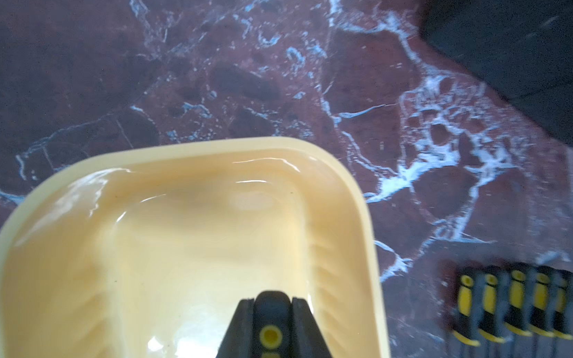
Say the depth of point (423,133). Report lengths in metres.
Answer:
Its depth is about 0.225 metres.
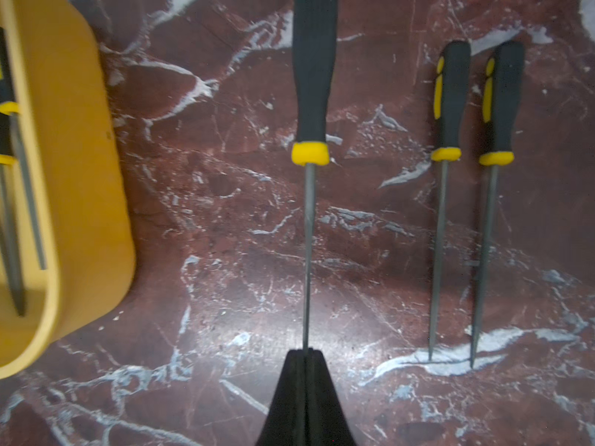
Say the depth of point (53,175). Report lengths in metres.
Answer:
Its depth is about 0.136 metres.
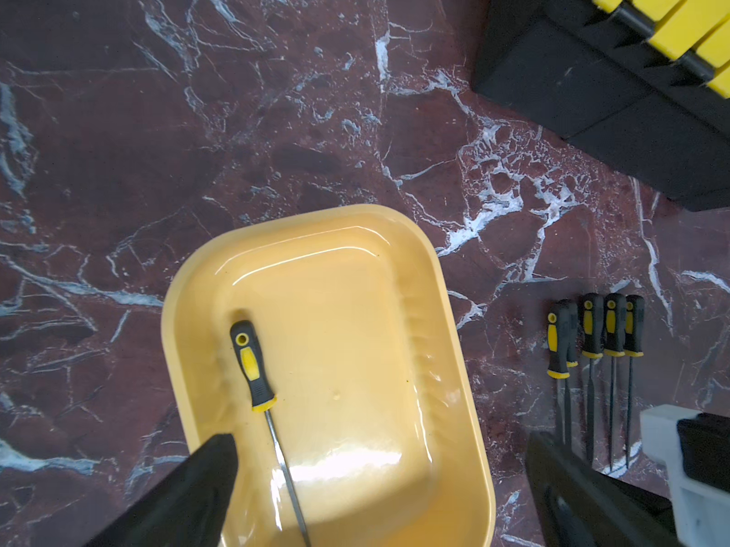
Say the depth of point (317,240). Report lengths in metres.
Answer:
Its depth is about 0.235 metres.
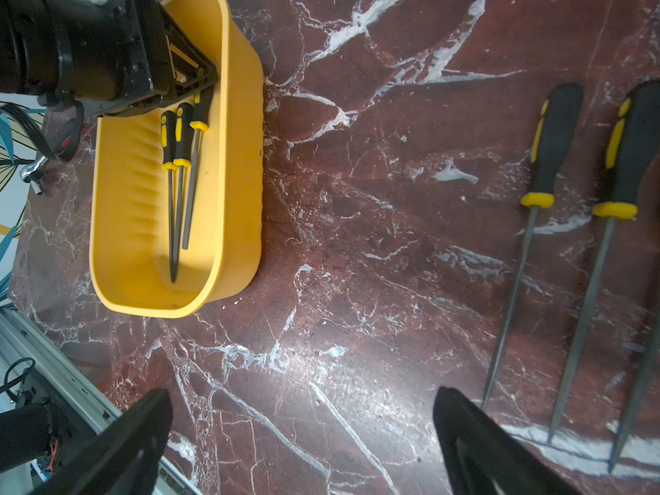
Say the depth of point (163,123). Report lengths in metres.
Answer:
Its depth is about 0.283 metres.
